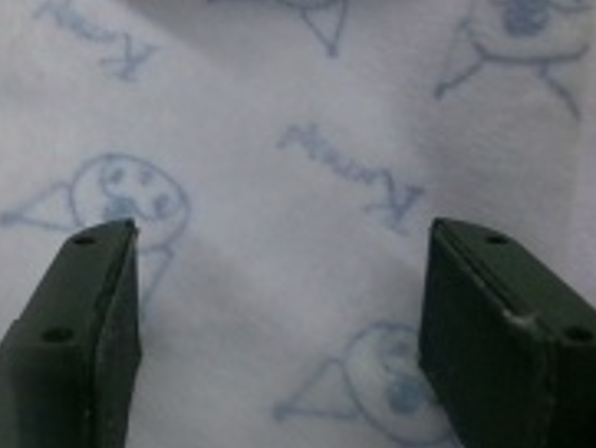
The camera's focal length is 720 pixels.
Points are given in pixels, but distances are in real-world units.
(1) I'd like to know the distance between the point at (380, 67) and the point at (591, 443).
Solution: ~65 mm
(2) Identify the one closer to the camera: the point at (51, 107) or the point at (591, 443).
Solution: the point at (591, 443)
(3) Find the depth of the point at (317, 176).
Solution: ~104 mm
